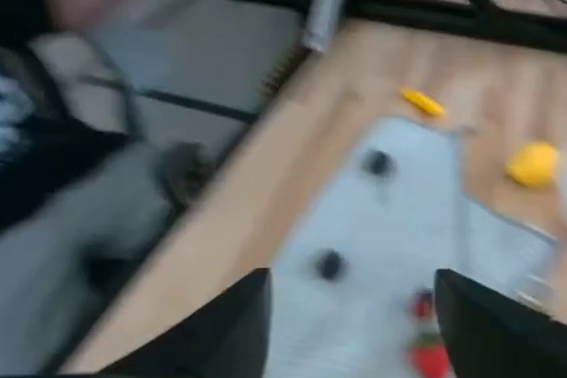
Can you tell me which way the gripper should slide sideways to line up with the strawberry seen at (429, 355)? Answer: right
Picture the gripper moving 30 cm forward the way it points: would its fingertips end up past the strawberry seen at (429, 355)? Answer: yes
